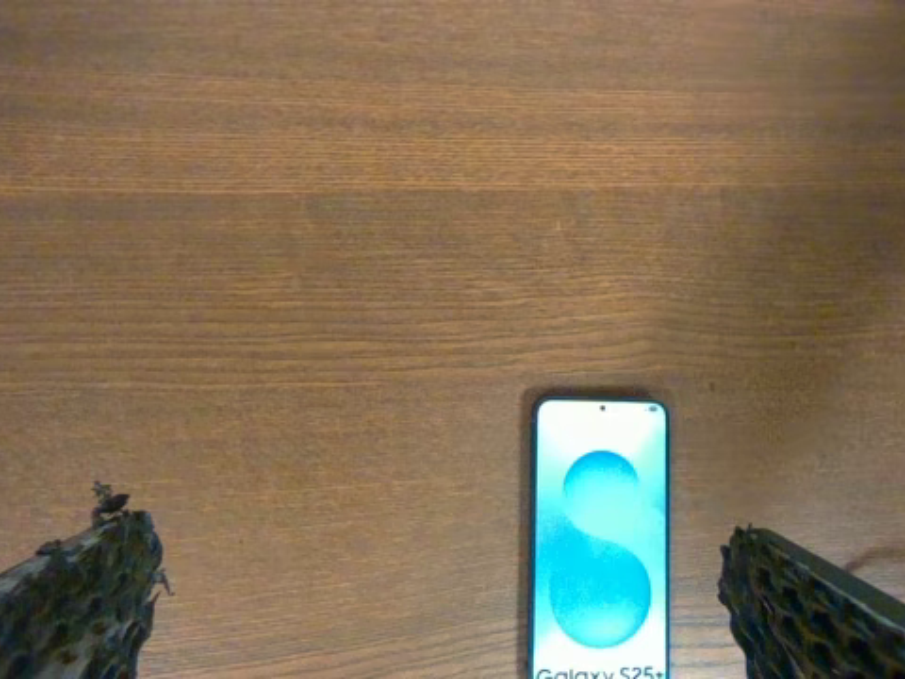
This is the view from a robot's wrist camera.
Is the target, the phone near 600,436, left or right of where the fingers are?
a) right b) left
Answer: a
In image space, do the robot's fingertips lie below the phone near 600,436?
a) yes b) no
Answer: a
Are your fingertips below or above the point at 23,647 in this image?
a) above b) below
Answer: a
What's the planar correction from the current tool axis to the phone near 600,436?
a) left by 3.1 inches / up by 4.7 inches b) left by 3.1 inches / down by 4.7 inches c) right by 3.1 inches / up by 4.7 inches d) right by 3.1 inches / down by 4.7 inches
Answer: d
